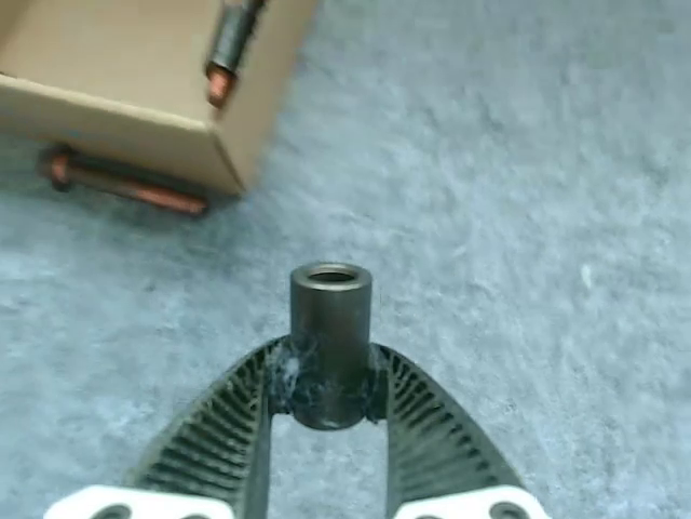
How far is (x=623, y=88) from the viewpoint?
235mm

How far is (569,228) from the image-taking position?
214mm

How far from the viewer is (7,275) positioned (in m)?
0.213

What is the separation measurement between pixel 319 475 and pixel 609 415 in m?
0.115

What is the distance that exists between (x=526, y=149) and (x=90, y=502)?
0.698 ft

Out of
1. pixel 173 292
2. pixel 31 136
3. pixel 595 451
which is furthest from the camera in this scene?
pixel 31 136

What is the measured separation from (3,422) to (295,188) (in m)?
0.152

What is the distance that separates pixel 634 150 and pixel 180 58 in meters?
0.221

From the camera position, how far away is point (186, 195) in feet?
0.710

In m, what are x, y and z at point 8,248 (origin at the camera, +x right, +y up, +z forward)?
(-0.155, 0.005, 0.217)

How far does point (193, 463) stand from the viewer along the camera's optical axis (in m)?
0.082

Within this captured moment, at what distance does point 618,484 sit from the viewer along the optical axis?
182 millimetres

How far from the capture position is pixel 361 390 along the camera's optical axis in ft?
0.358

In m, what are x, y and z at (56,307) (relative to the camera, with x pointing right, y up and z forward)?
(-0.128, -0.020, 0.208)

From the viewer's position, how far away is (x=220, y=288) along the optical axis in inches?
8.24

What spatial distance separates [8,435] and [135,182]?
114mm

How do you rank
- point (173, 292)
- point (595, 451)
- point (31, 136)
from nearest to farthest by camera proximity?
point (595, 451) → point (173, 292) → point (31, 136)

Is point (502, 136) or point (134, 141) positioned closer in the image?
point (134, 141)

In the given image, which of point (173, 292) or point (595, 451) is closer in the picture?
point (595, 451)

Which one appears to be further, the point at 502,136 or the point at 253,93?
the point at 502,136

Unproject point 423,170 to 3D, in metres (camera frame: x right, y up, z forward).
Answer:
(0.030, 0.041, 0.224)

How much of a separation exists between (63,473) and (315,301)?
15.5cm

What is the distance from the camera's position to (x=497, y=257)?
0.210 metres
